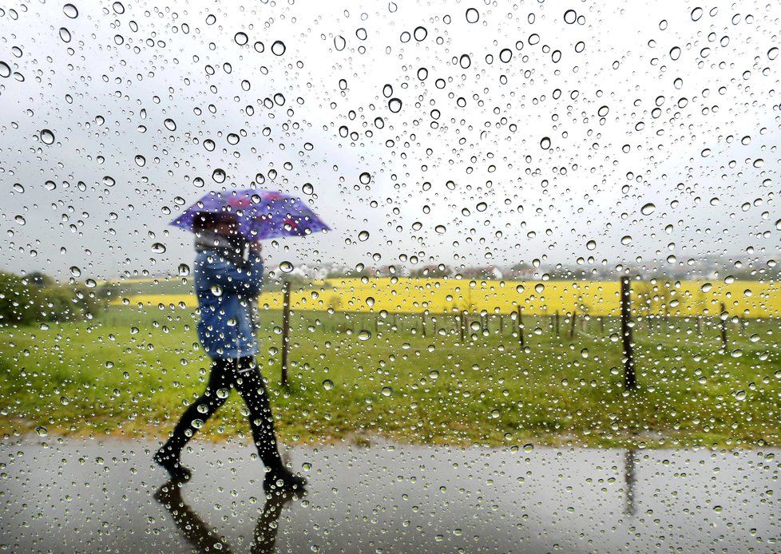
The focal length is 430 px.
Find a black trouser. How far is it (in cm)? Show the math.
Position in the image: (219, 396)
Edge pixels: (182, 415), (268, 404)
Apparent span = √((268 - 182)² + (415 - 404)²) = 87 px
Real span ≈ 53.1 cm
Depth = focal length × real span / apparent span = 430 × 53.1 / 87 = 262.4 cm
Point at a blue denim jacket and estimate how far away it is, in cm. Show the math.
Position in the image: (227, 304)
Edge pixels: (223, 258), (230, 357)
Apparent span = √((230 - 223)² + (357 - 258)²) = 99 px
Real span ≈ 58.4 cm
Depth = focal length × real span / apparent span = 430 × 58.4 / 99 = 253.7 cm
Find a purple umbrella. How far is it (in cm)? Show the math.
Position in the image: (257, 214)
Edge pixels: (188, 207), (329, 228)
Apparent span = √((329 - 188)² + (228 - 207)²) = 143 px
Real span ≈ 82.3 cm
Depth = focal length × real span / apparent span = 430 × 82.3 / 143 = 247.5 cm
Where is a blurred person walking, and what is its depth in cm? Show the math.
Position in the image: (228, 346)
Edge pixels: (221, 214), (267, 489)
Apparent span = √((267 - 221)² + (489 - 214)²) = 279 px
Real span ≈ 166.4 cm
Depth = focal length × real span / apparent span = 430 × 166.4 / 279 = 256.5 cm
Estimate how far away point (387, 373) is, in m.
2.614
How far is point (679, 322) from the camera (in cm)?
251.2
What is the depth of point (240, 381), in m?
2.609
